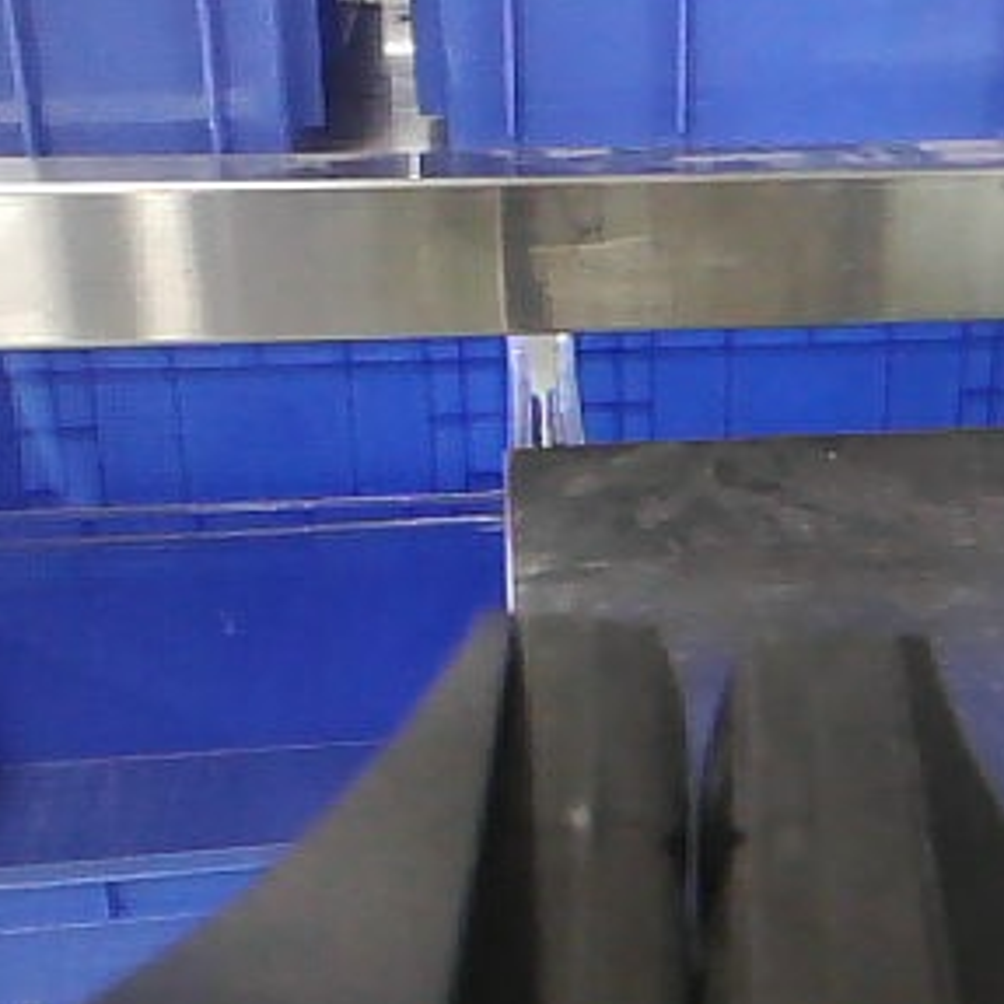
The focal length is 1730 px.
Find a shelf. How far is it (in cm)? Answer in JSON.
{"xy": [802, 246], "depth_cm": 62.6}
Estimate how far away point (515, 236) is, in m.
0.61
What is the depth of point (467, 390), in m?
1.44
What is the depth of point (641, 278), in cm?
62.5
